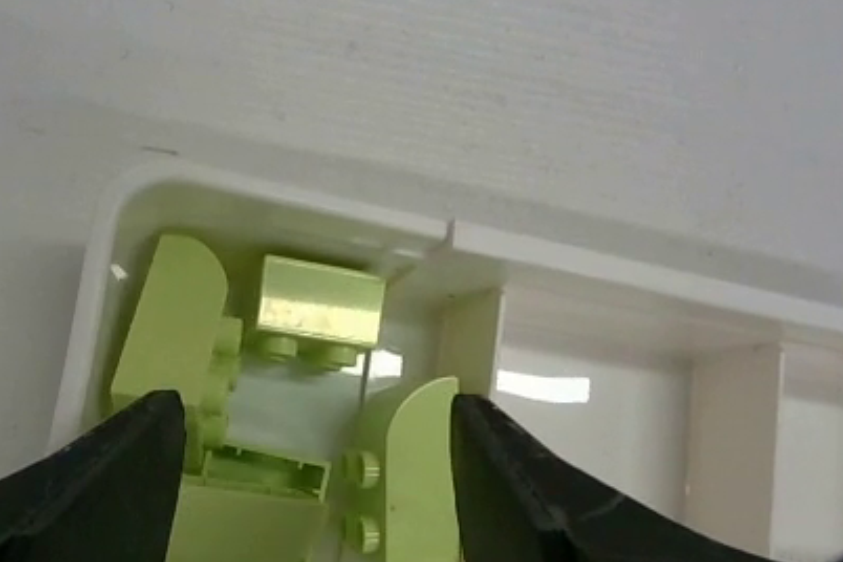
With the gripper camera fixed, should the white three-compartment tray at [804, 430] be shifted right or left to centre it horizontally?

left

Against the white three-compartment tray at [804, 430], is the light green lego at [399, 462] positioned right or left in this shot?

left

Does 10cm of forward motion overshoot the white three-compartment tray at [804, 430], in terms of where the gripper's fingertips end up?

Yep

